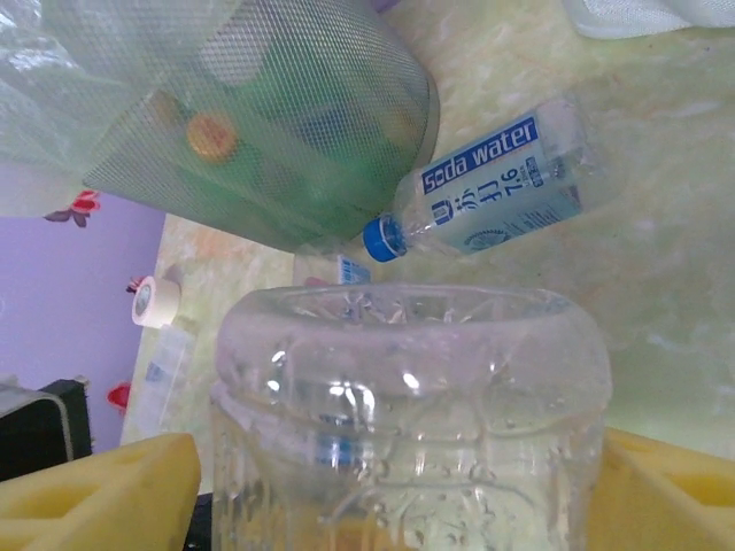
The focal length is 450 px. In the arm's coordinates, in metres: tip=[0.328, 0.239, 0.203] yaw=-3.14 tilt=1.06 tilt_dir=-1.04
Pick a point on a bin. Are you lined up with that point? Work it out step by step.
Bin: at (264, 126)
Going straight down, the gripper lands at: (632, 460)
Offset right in the picture ≈ -0.118 m
Offset up in the picture ≈ 0.187 m
Picture right, in the arm's axes = (cos(yaw), sin(yaw)) = (cos(-3.14), sin(-3.14)) = (-1.000, -0.002)
Picture up, in the arm's axes = (-sin(yaw), cos(yaw)) = (0.002, -1.000)
Move = offset right × picture right + offset up × picture up = -0.118 × (-1.000, -0.002) + 0.187 × (0.002, -1.000) = (0.118, -0.187) m
Goal = tip + move = (0.328, 0.239) + (0.118, -0.187) = (0.446, 0.052) m
Length of the move = √(0.118² + (-0.187)²) = 0.221 m
Lined up (within 0.02 m)? 0.221 ≥ 0.02, so no
